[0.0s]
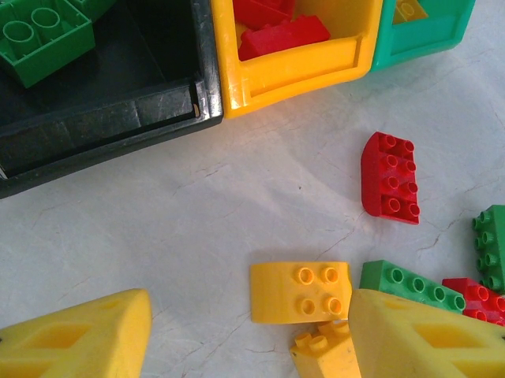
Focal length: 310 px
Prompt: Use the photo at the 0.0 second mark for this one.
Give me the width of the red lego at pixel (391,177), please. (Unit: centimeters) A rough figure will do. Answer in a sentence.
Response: To fit around the red lego at pixel (391,177), the fingers should spread 4 cm.

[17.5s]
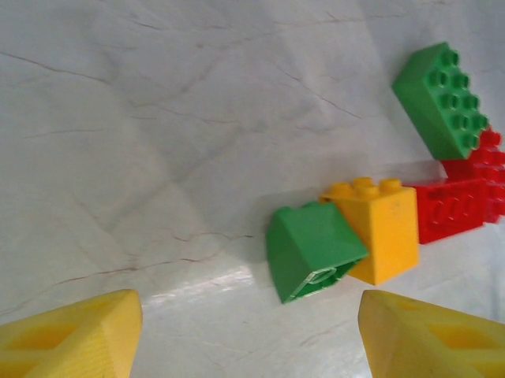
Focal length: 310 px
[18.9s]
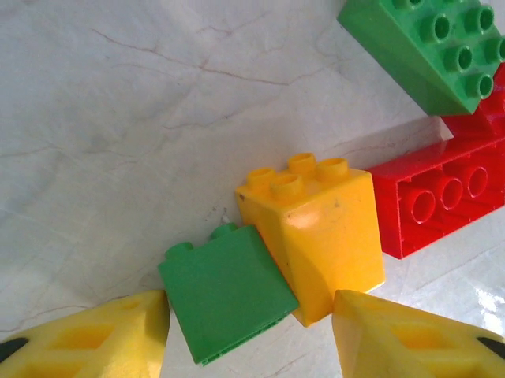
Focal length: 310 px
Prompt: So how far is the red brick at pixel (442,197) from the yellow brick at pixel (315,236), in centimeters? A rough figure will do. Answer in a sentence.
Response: The red brick at pixel (442,197) and the yellow brick at pixel (315,236) sit about 7 cm from each other.

